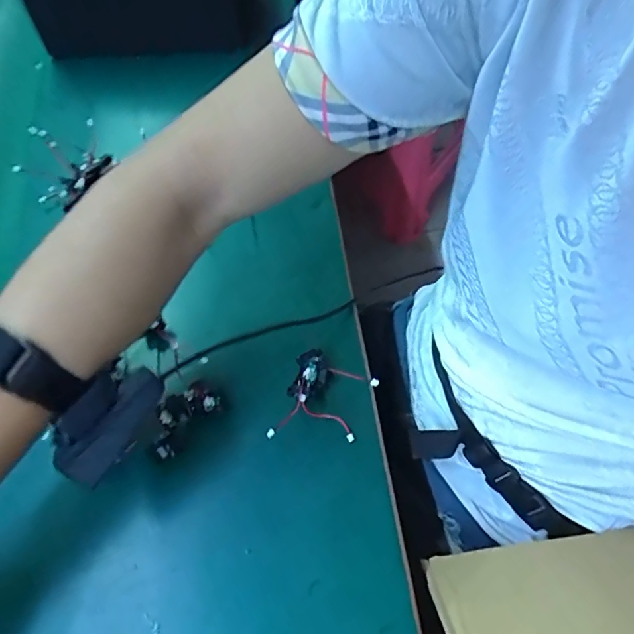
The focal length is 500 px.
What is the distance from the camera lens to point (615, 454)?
344 mm

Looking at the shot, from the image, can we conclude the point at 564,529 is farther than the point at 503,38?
Yes

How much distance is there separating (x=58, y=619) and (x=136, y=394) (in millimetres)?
158

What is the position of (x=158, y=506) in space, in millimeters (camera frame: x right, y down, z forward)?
(-106, 127, 335)

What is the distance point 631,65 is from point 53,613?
423 millimetres

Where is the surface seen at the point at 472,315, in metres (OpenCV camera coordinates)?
(0.117, -0.001, 0.377)

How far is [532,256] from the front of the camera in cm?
28.8

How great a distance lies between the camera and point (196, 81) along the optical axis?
0.77 meters

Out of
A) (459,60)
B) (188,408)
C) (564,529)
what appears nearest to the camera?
(459,60)

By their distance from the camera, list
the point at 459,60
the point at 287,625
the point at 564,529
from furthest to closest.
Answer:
the point at 564,529, the point at 287,625, the point at 459,60

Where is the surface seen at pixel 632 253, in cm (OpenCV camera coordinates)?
(14.5, -2.9, 23.0)

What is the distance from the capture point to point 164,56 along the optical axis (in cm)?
68.9

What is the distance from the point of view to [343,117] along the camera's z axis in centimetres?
25.6

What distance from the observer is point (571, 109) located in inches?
8.96

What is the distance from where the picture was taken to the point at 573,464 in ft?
1.21

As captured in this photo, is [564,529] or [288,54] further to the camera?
[564,529]

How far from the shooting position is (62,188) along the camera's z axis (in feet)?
1.54

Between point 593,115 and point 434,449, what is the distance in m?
0.28

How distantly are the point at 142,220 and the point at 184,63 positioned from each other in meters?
0.55

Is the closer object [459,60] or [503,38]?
[503,38]

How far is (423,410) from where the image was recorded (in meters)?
0.46

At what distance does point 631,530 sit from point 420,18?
0.37 m

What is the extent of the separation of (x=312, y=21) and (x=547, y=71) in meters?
0.12
